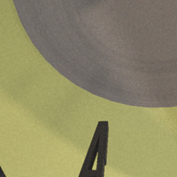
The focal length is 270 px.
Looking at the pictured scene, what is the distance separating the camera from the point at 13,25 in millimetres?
261

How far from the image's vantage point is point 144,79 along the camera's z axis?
0.261 m

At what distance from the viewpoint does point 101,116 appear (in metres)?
0.327

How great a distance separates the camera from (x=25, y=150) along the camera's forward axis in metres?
0.403

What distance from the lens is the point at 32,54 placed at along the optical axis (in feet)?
0.919

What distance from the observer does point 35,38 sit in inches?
9.47

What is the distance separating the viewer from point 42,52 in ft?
0.817
